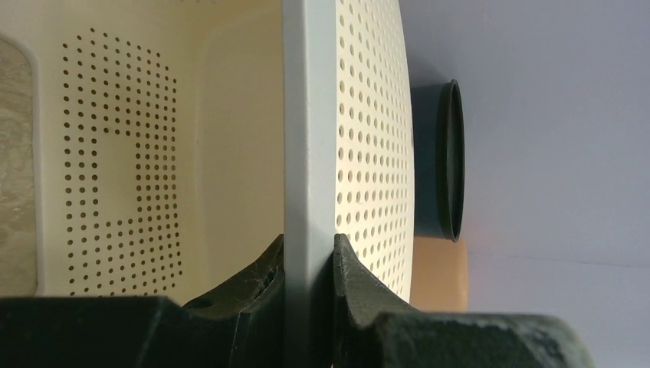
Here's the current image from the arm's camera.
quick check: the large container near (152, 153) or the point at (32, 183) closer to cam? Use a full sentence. Comparing the large container near (152, 153) with the point at (32, 183), the nearer to the camera is the point at (32, 183).
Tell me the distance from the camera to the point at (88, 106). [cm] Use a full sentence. The point at (88, 106) is at a depth of 24.0 centimeters.
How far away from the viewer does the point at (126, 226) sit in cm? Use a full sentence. The point at (126, 226) is at a depth of 25.5 centimeters.
